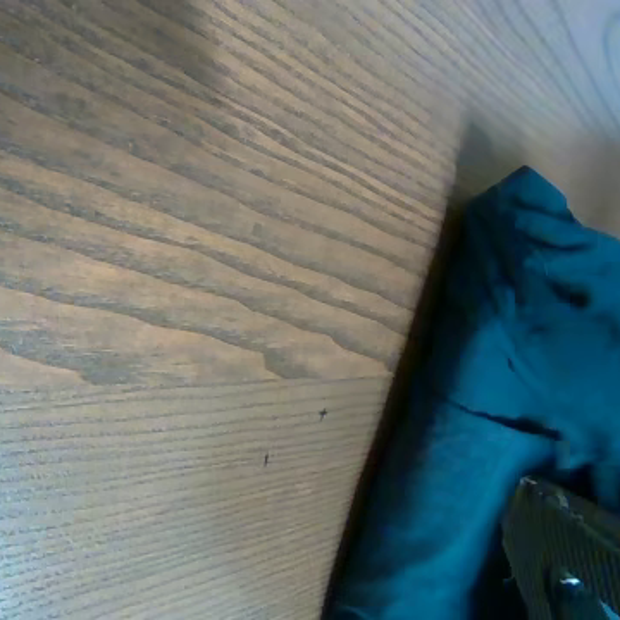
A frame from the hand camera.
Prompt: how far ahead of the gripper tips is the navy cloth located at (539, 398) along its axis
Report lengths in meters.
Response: ~0.161 meters.

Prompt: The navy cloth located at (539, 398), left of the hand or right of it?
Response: Right.

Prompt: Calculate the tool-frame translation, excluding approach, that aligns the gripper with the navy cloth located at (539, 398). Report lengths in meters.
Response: 0.149 meters right / 0.091 meters down.

